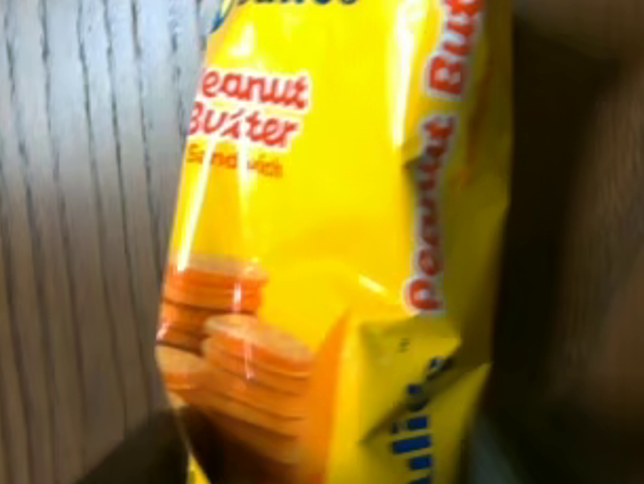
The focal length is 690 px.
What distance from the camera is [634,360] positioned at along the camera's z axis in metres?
0.115

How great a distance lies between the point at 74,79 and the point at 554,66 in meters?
0.087

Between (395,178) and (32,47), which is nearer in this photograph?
(395,178)

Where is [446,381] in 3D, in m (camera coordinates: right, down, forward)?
(0.015, 0.017, 0.083)

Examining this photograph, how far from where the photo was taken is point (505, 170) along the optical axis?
0.279 feet

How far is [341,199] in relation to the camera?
80 millimetres

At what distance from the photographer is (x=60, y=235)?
134mm

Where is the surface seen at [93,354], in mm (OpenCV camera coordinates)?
(-45, 22, 137)

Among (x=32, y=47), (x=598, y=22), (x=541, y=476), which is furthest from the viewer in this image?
(x=32, y=47)

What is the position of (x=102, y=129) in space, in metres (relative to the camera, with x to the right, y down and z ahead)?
(-0.042, -0.021, 0.129)

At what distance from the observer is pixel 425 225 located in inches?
3.02

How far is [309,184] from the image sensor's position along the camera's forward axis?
82mm

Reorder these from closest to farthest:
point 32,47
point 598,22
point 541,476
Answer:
1. point 541,476
2. point 598,22
3. point 32,47

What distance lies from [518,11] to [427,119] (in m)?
0.047

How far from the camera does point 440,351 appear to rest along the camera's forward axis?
0.262 feet

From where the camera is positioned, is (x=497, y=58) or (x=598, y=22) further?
(x=598, y=22)

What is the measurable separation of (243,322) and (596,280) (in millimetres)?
62

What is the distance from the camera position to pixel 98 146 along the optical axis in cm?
13.0

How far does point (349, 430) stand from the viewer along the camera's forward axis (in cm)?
8.1

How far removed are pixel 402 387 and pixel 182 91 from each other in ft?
0.235

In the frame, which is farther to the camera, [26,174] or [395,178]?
[26,174]

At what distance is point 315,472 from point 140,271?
0.063 m
